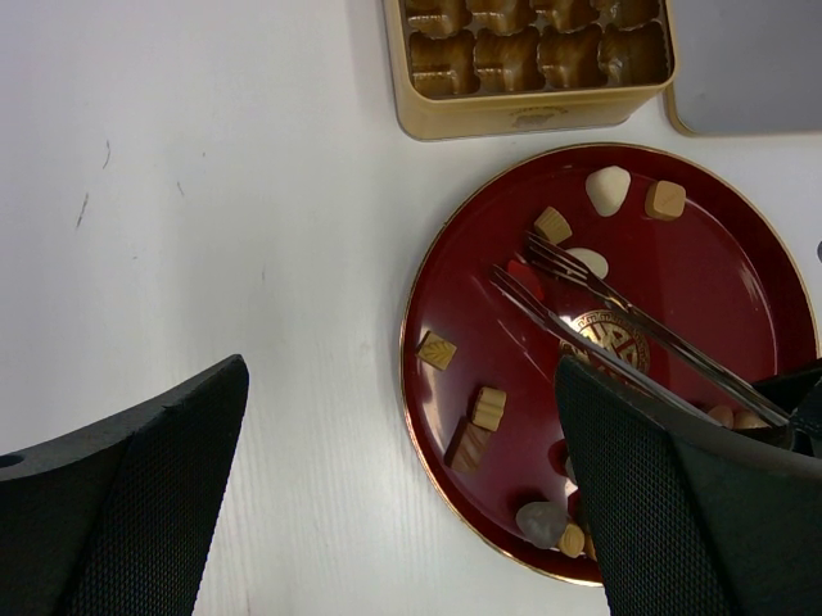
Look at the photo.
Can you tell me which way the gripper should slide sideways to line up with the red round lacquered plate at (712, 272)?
right
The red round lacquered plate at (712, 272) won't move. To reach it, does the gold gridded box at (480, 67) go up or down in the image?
down
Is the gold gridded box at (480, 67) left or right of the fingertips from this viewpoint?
right
